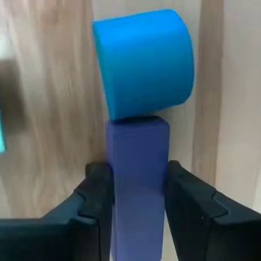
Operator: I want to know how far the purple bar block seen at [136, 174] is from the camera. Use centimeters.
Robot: 9.4 centimeters
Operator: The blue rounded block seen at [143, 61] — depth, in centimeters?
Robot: 7.4 centimeters
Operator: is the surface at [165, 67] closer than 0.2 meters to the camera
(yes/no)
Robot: yes
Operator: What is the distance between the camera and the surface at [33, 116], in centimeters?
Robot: 8.6 centimeters
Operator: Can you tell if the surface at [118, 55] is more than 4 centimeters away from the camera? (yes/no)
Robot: yes
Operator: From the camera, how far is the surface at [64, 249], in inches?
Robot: 1.4 inches
